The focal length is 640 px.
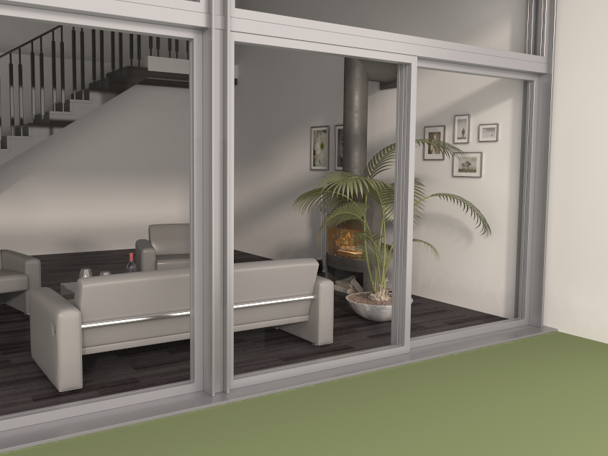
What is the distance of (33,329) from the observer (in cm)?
437

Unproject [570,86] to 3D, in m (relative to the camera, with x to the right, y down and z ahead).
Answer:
(2.24, -1.19, 5.41)

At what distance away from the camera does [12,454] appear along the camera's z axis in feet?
10.2

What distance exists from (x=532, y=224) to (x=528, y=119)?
36.2 inches

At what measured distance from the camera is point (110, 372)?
14.2 feet

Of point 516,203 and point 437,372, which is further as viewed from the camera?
point 516,203

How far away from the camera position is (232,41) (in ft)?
12.4

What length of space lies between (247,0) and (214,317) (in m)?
7.25

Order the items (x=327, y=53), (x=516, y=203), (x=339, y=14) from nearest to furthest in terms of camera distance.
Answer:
(x=327, y=53) < (x=516, y=203) < (x=339, y=14)

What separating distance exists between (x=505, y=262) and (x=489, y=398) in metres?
2.30

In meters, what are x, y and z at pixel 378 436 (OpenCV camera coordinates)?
(0.40, 1.10, 3.41)

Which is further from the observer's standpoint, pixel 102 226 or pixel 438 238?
pixel 102 226

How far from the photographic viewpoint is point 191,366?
13.1ft

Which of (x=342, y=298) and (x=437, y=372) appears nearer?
(x=437, y=372)

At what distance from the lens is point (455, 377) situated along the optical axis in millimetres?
4358

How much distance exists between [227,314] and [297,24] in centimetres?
187

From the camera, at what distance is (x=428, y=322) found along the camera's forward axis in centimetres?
586

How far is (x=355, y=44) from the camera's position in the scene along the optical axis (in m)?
4.29

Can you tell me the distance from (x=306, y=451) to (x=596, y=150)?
3.58 metres

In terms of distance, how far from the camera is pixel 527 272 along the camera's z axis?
569 cm

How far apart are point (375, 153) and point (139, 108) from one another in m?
4.66

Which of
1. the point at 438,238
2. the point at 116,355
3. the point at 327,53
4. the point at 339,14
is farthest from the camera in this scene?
the point at 339,14

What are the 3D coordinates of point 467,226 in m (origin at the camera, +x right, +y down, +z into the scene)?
(1.63, -0.02, 6.41)
